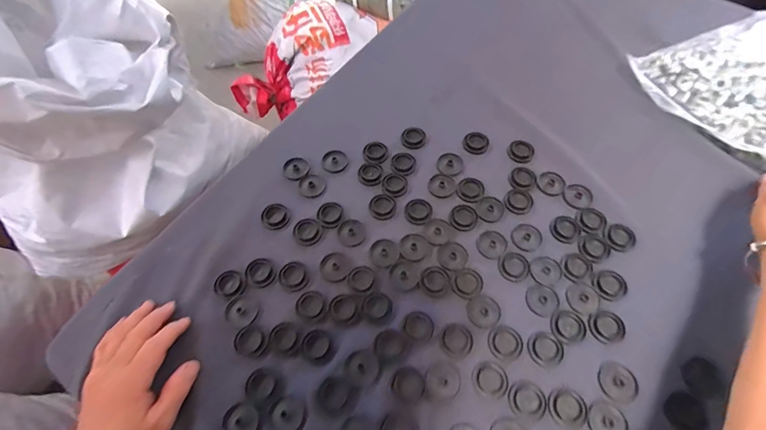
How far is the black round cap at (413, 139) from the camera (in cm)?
53.5
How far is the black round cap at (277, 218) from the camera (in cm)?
48.0
